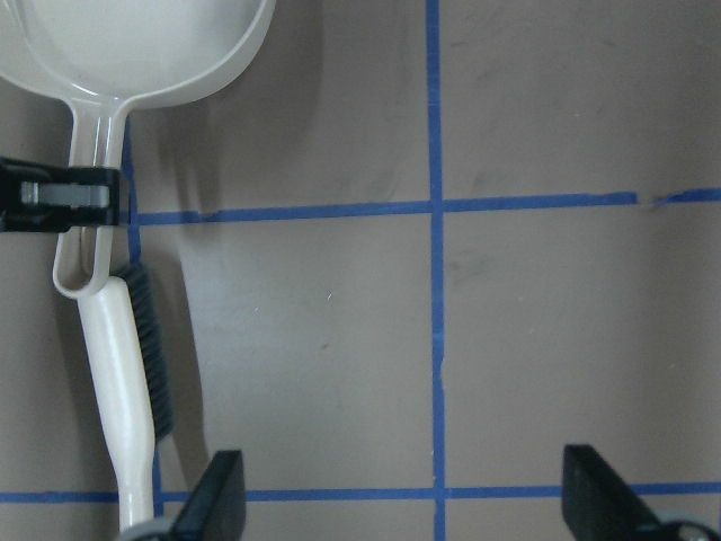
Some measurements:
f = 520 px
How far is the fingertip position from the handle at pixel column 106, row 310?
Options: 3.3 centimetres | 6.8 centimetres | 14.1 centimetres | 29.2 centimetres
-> 29.2 centimetres
